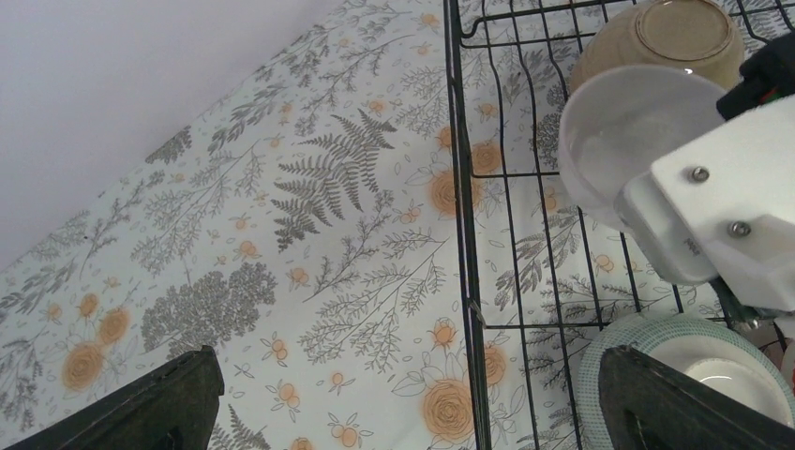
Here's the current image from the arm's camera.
depth to the dish rack near (468, 37) ... 40.7 cm
left-right and up-down from the gripper's centerline to the dish rack near (468, 37) ... right 6.3 cm; up 6.9 cm
Cam-frame fingertip up/down to face the tan bowl near (674, 33) ... up
left/right shift for the tan bowl near (674, 33) ... right 18.0 cm
the tan bowl near (674, 33) depth value ... 26.9 cm
